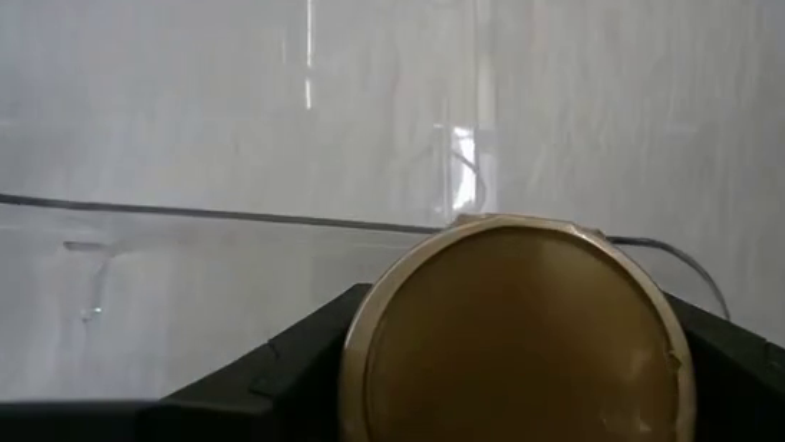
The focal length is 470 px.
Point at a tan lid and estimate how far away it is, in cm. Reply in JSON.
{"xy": [518, 363], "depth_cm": 7.9}
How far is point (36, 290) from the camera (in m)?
0.21
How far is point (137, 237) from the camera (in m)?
0.22
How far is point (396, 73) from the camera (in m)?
0.23
